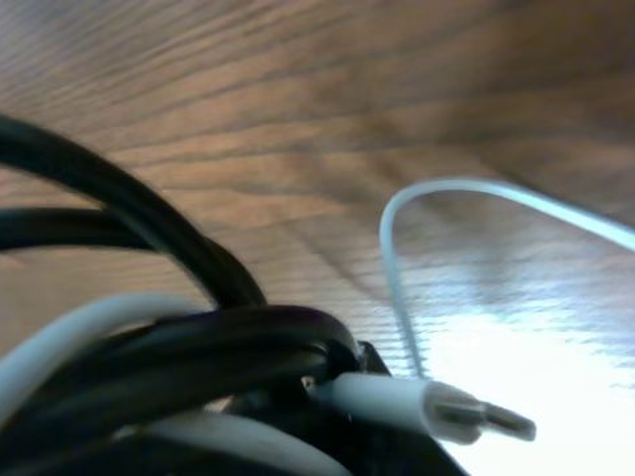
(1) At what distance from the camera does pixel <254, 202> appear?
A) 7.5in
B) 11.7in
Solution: A
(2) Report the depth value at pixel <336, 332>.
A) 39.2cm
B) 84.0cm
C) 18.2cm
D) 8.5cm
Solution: D
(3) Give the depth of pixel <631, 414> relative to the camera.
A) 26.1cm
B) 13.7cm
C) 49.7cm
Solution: B
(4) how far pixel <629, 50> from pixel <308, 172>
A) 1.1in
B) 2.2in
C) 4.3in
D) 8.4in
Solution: C
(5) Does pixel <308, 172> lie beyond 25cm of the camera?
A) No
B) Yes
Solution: A
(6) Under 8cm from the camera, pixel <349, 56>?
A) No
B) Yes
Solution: A
